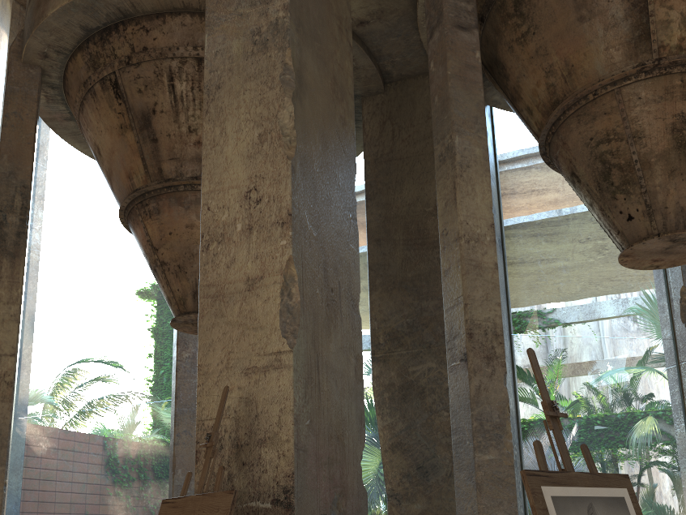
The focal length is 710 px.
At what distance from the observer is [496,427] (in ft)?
15.9

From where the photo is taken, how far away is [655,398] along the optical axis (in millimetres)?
51139

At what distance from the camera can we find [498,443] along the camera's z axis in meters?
4.81

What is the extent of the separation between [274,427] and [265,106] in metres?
1.99

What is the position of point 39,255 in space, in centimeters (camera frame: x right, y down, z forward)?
(-1524, -5, 3671)

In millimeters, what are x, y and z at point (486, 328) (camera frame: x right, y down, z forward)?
(1040, 508, 5117)

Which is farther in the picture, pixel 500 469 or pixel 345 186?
pixel 345 186

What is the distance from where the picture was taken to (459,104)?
19.0 feet

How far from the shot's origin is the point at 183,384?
9450 millimetres

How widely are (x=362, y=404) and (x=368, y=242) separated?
137 inches

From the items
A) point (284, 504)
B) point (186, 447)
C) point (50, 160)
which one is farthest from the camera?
point (50, 160)

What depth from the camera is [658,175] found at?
5.98 metres

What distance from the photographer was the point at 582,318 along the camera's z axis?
43.2 meters

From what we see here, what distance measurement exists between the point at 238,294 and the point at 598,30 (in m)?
3.88

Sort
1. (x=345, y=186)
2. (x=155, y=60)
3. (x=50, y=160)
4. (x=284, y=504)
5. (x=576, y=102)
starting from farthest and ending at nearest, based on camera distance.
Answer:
(x=50, y=160) > (x=155, y=60) > (x=576, y=102) > (x=345, y=186) > (x=284, y=504)

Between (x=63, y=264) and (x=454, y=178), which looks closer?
(x=454, y=178)

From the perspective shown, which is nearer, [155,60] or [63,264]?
[155,60]

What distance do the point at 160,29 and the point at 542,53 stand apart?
367 centimetres

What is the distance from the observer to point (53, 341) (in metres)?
22.8

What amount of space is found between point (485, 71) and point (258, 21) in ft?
11.6

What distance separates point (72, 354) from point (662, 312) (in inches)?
1129

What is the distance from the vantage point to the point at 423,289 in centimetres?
760

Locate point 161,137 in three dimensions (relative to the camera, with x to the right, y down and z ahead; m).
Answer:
(-1.83, -1.19, 7.53)
